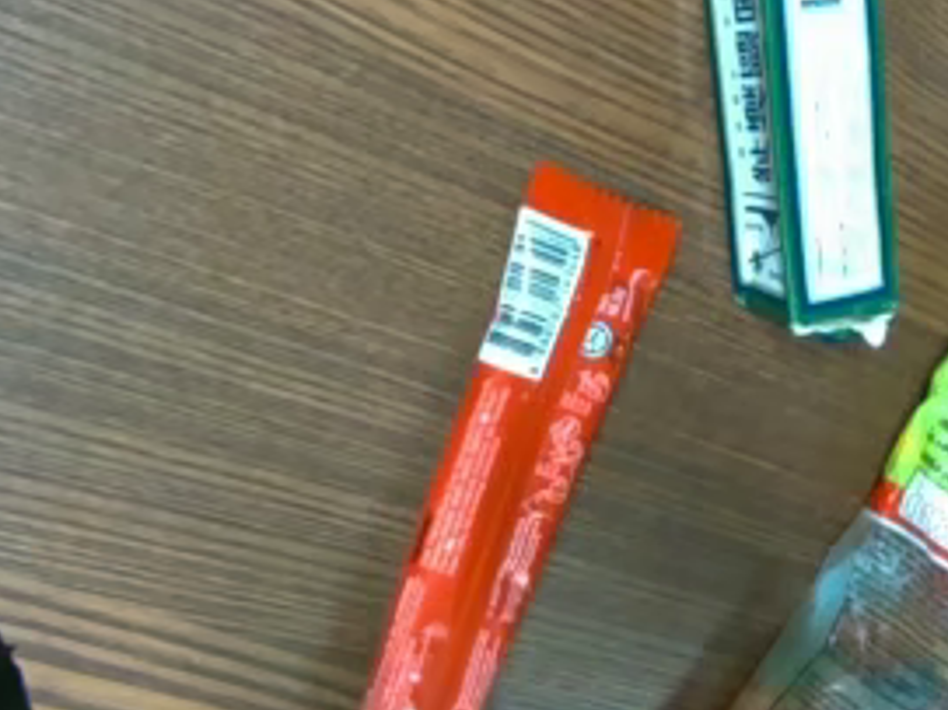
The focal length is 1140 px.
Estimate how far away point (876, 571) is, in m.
0.262
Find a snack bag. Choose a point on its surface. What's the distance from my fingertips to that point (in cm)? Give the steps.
Where the fingertips would meet: pixel (584, 684), depth ≈ 9.5 cm
Snack bag: pixel (596, 243), depth ≈ 23.8 cm
Forward = object depth - fingertip depth = 23.8 - 9.5 = 14.3 cm
Right of the fingertips ≈ 0.1 cm
Down from the fingertips ≈ -4.2 cm
Distance = √(forward² + right² + down²) = √(14.3² + 0.1² + (-4.2)²) = 14.9 cm
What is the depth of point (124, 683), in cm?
22.2
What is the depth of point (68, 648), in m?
0.217
